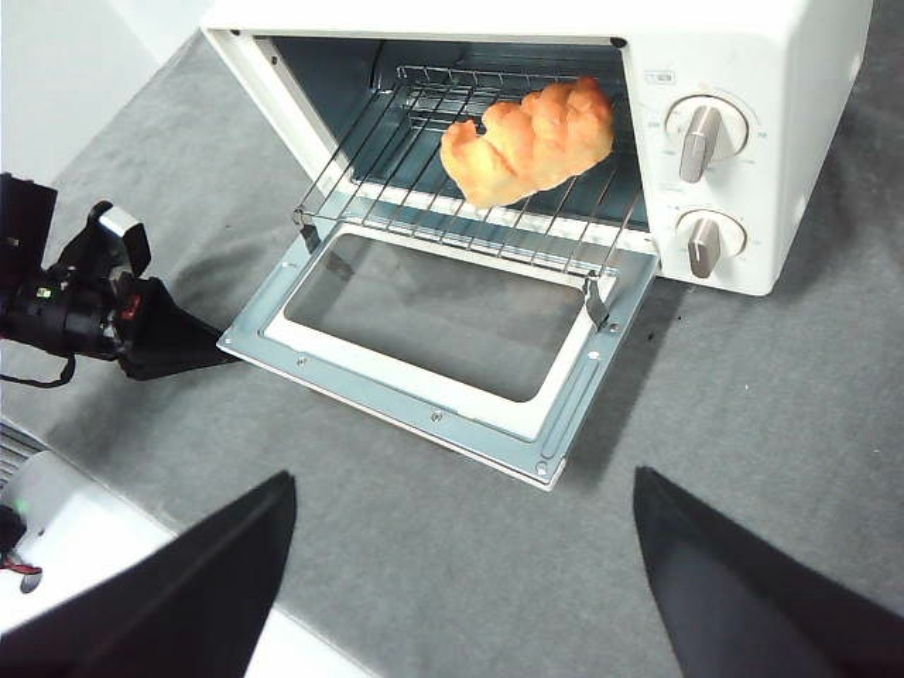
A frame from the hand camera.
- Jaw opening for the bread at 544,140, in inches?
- It measures about 2.1 in.
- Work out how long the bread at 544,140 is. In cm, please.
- Around 10.1 cm, longest side.
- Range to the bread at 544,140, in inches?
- Roughly 14.8 in from the viewpoint.
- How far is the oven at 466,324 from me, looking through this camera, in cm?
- It's about 47.5 cm away.
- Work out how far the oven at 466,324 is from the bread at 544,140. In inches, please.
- I'd say 6.0 in.
